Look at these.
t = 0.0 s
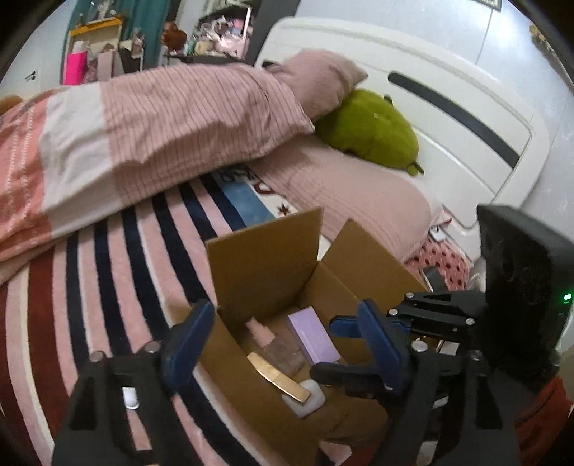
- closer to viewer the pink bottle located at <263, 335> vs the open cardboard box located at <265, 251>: open cardboard box
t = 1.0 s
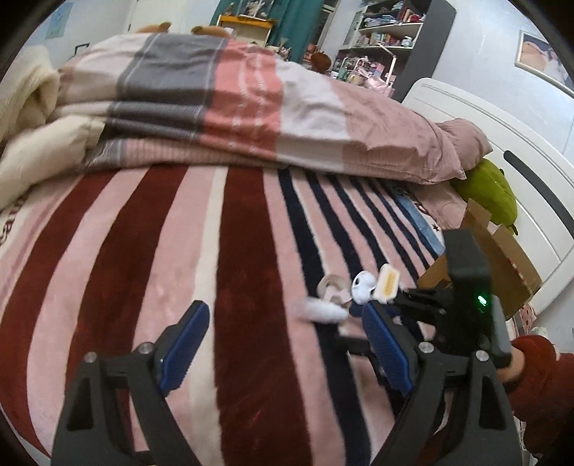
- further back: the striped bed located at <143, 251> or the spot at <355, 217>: spot at <355, 217>
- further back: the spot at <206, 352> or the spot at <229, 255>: spot at <229, 255>
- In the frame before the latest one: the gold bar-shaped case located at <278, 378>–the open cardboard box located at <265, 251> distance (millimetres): 149
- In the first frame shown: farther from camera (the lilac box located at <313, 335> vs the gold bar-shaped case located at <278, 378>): lilac box
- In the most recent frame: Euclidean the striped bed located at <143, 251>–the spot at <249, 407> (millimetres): 200
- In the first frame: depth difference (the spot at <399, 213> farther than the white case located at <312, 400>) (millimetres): 216
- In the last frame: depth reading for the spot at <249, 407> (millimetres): 146
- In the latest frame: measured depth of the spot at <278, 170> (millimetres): 474
